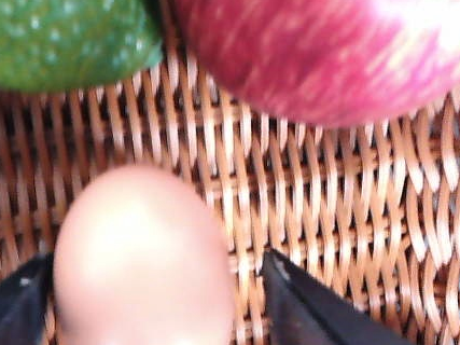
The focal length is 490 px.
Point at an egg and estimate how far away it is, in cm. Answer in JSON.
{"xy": [144, 286], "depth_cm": 10.4}
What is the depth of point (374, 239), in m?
0.148
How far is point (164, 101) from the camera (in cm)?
13.8
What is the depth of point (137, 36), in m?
0.104
